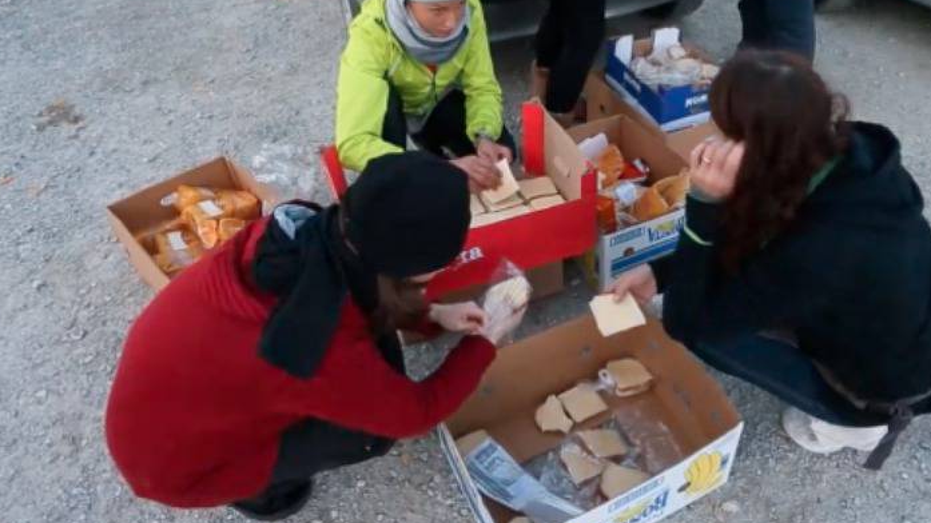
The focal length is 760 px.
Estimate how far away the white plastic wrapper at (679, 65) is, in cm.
308.6
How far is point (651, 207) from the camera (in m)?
2.479
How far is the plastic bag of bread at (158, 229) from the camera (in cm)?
268.6
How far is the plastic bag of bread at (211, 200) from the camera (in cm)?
266.0
